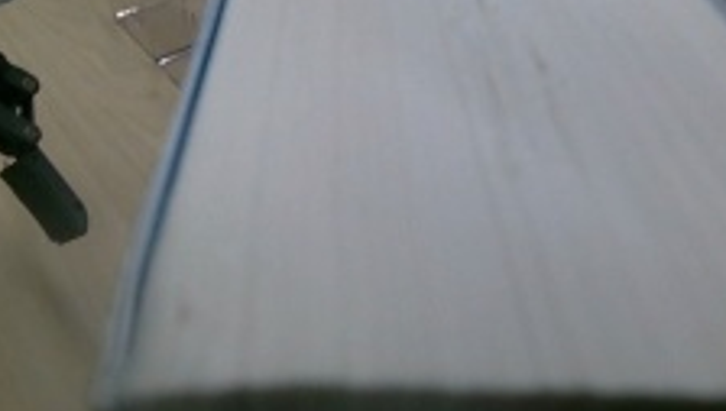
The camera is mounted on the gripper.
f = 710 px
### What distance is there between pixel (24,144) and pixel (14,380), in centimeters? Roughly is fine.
approximately 11 cm

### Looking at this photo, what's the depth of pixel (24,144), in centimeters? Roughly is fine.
approximately 29 cm

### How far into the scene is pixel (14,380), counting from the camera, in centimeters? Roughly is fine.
approximately 32 cm

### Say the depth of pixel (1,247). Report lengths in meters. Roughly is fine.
approximately 0.38 m

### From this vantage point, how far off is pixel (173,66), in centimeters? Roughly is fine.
approximately 50 cm

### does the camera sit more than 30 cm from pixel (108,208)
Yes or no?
yes

